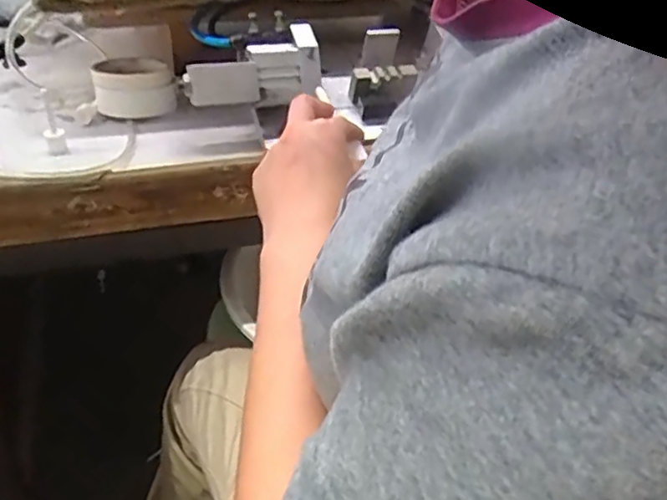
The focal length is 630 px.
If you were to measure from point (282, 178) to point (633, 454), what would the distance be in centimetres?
33.4

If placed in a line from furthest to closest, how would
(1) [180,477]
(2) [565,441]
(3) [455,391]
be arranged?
(1) [180,477] → (3) [455,391] → (2) [565,441]

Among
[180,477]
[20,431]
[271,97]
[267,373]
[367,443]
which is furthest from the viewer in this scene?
[20,431]

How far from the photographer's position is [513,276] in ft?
0.324

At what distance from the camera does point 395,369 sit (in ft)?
0.427

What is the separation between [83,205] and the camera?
58.2 cm

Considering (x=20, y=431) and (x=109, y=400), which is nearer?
(x=20, y=431)

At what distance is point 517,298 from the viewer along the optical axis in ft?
0.315

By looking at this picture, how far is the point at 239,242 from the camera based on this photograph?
31.14 inches

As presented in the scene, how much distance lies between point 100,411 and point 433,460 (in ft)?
3.130

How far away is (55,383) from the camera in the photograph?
0.878 meters

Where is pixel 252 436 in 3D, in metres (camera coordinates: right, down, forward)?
(-0.038, 0.088, 0.295)

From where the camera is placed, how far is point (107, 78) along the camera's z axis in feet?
2.307

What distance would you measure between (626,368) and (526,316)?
0.050 feet

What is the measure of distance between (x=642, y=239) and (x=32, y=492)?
1.004 m

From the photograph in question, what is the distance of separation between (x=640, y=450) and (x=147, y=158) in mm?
609

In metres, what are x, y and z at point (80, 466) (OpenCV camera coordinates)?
(-0.387, 0.330, 0.958)

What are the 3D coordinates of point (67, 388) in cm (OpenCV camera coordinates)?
(-38.2, 19.9, 89.9)

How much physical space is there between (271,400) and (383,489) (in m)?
0.178

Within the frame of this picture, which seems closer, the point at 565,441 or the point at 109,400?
the point at 565,441

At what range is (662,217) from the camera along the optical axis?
0.084 metres

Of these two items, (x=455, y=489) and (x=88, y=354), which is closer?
(x=455, y=489)

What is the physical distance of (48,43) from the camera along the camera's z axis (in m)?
0.909
